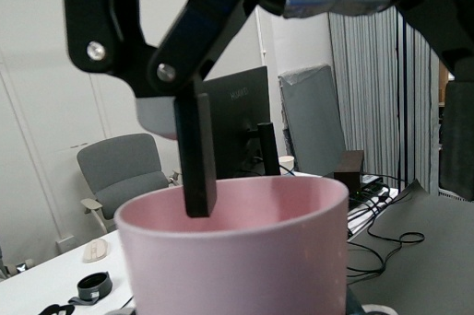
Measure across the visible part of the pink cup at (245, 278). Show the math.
Real span: about 6.0 cm
Opposite edges: (130, 278), (345, 278)
Span in the image = 345 - 130 = 215 px
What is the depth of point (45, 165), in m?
2.006
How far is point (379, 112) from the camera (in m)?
2.418
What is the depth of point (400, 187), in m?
1.184
